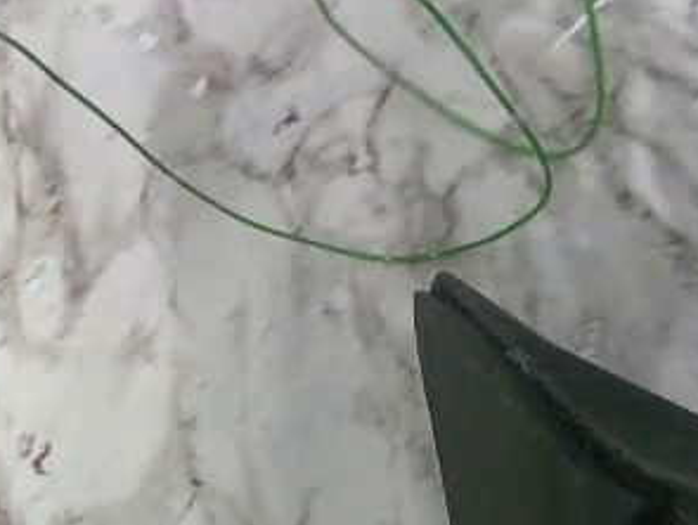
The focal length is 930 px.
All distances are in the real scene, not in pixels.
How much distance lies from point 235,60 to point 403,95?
0.073 meters

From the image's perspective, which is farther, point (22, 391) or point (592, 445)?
point (22, 391)

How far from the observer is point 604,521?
0.076 metres

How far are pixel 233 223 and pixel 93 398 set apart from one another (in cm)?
7.4

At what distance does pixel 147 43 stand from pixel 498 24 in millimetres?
145

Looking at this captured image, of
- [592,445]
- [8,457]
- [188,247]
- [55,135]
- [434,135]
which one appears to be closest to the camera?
[592,445]

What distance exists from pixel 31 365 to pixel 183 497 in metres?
0.091

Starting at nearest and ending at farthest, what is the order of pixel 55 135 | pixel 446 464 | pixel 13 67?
pixel 446 464
pixel 55 135
pixel 13 67

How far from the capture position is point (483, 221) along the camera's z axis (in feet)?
0.749

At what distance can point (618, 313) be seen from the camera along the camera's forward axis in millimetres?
203

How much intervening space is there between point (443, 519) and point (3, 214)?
22.7 cm

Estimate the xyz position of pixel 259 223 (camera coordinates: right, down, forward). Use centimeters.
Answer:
(-2.7, -1.2, 27.2)

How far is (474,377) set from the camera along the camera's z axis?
0.376 ft

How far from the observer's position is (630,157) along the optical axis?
0.211 meters

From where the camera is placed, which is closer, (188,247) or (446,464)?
(446,464)

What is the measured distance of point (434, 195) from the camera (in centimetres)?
23.9

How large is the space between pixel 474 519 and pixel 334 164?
0.156m

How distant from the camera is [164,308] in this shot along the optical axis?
0.937 ft

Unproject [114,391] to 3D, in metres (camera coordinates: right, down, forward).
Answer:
(-0.073, 0.040, 0.288)

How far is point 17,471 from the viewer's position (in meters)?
0.306

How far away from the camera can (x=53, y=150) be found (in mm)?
350

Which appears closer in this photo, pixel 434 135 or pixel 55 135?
pixel 434 135

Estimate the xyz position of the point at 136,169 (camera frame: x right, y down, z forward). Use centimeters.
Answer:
(-7.4, -3.2, 31.5)
